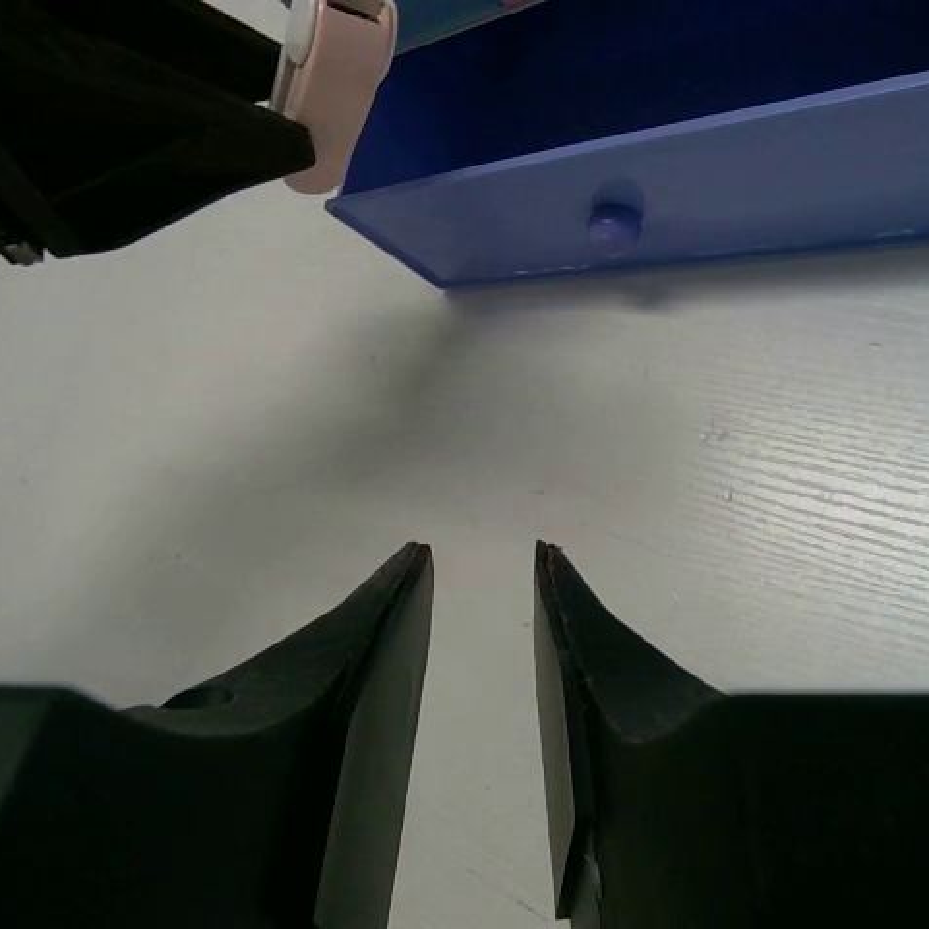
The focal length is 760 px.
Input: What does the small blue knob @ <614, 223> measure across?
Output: That'd be about 1.8cm.
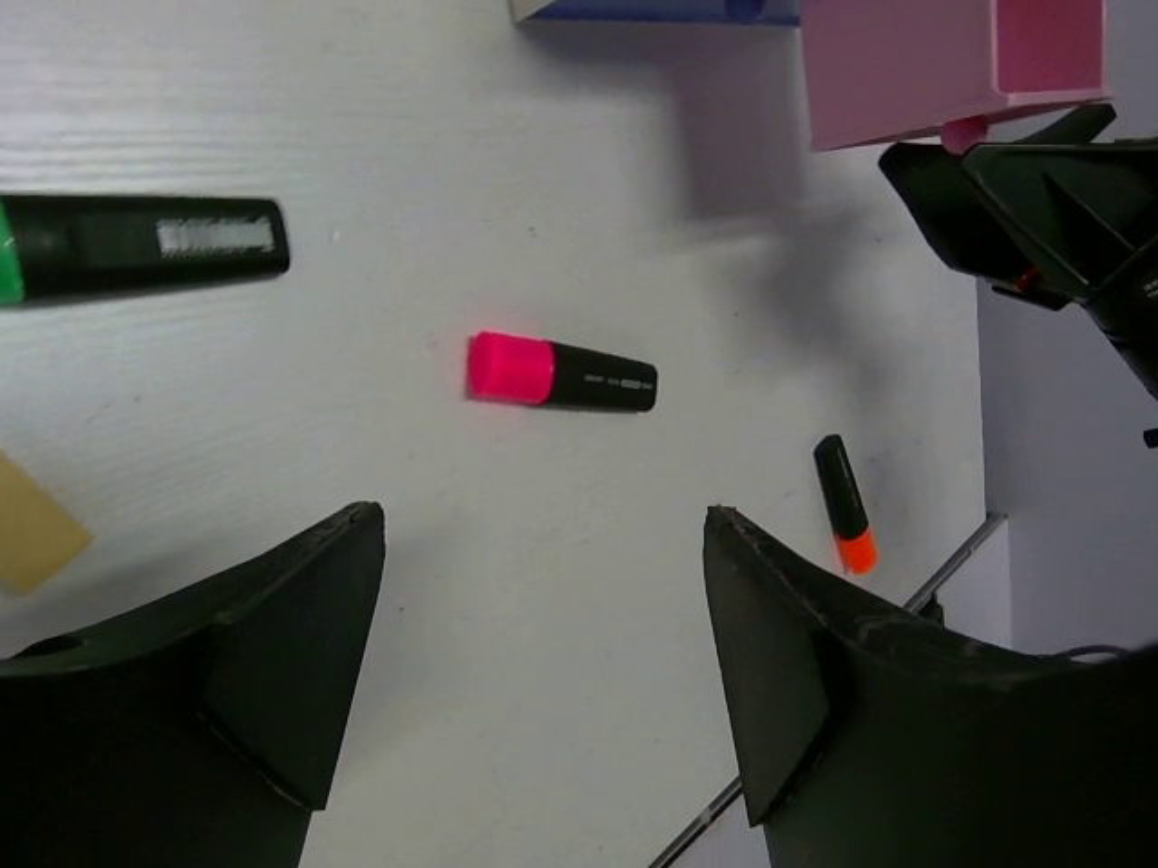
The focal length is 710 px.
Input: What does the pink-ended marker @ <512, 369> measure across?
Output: That'd be about 2.6cm.
